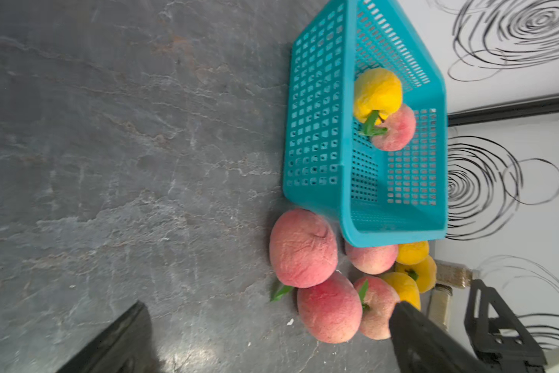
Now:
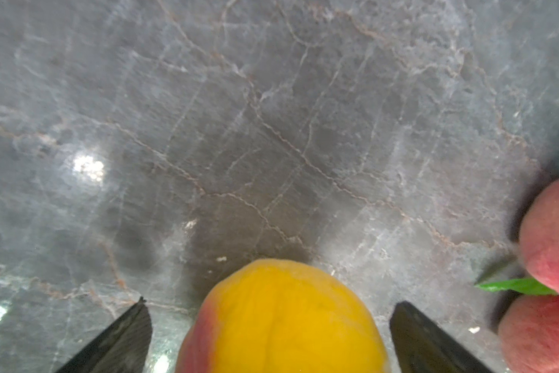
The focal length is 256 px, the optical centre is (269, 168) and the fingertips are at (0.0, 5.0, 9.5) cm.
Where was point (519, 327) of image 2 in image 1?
[300, 308]
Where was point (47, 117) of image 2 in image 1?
out of view
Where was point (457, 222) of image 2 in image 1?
[235, 281]
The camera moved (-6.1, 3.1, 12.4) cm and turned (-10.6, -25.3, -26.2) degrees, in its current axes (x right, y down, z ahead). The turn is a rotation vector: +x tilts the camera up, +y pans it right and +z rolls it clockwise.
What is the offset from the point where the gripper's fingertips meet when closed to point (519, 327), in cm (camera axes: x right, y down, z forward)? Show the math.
Match in image 1: (300, 308)
Lens distortion: small
Corrected for the turn = (300, 308) rotated by (10.6, 25.3, 26.2) degrees = (356, 288)
Shift in x = 356 - 519 = -163 px
Pixels from centre = 356 - 269 = 87 px
Depth = (focal length × move right - pixels from centre × move ahead) / shift = (256 × (-6.1) - 87 × 12.4) / (-163) = (-1561.6 - 1078.8) / (-163) = -2640.4 / (-163) = 16.2 cm
Right of the camera ≈ 15.9 cm
Down from the camera ≈ 9.4 cm
From the fingertips = (right, down, depth) - fingertips = (15.9, 9.4, 16.2) - (0.0, 5.0, 9.5) = (15.9, 4.4, 6.7) cm
Is that point where the fingertips would close? no
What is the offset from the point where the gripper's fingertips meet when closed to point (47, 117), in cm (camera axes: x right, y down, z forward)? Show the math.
Match in image 1: out of view, so can't triangulate
Depth by eye ≈ 8.1 cm
Right of the camera = (x - centre x) × depth / focal length = (47 - 269) × 8.1 / 256 = -7.0 cm
Down from the camera = (y - centre y) × depth / focal length = (117 - 168) × 8.1 / 256 = -1.6 cm
From the fingertips = (right, down, depth) - fingertips = (-7.0, -1.6, 8.1) - (0.0, 5.0, 9.5) = (-7.0, -6.6, -1.4) cm
Is that point where the fingertips would close? no
